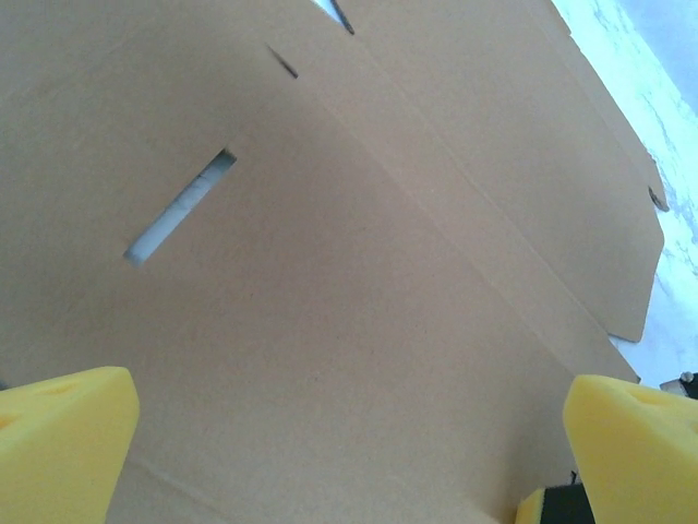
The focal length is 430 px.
**The spot at pixel <522, 415> nearer to the lens than the spot at pixel <43, 156>? Write 1 for yes and 0 for no.**
0

**What's the distance from my viewpoint to the spot at pixel <468, 44>?**
It's about 28.7 centimetres away.

**Does the camera see the spot at pixel <268, 353> at a greater distance than the spot at pixel <650, 104>? Write 1 for yes and 0 for no.**
0

**closest to cam between the spot at pixel <26, 318> and the spot at pixel <630, 129>?**
The spot at pixel <26, 318>, it seems.

**Please determine how far apart the spot at pixel <468, 44> and the spot at pixel <522, 415> are.**
Around 24.1 centimetres, point to point.

**Now find how far the spot at pixel <26, 318> is from the spot at pixel <268, 353>.**
My estimate is 8.4 centimetres.

**If you measured straight from the spot at pixel <630, 129> to the spot at pixel <43, 156> with a ruler, what would you get?**
That's roughly 45.8 centimetres.

